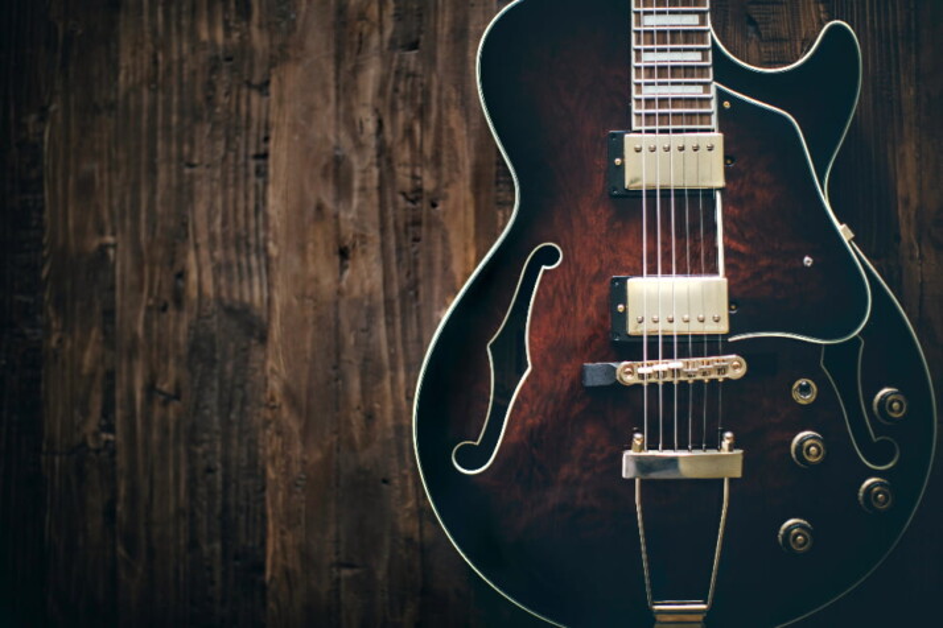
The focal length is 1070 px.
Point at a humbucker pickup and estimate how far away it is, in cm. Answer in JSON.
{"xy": [664, 162], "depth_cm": 74.4}
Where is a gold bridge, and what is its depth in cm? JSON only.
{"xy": [680, 370], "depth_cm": 73.4}
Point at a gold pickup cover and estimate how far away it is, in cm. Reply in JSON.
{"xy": [676, 305], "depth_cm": 73.9}
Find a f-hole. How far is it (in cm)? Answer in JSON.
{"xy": [507, 363], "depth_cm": 72.8}
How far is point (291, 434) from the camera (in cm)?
88.0
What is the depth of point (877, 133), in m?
0.87
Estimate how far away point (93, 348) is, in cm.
89.3
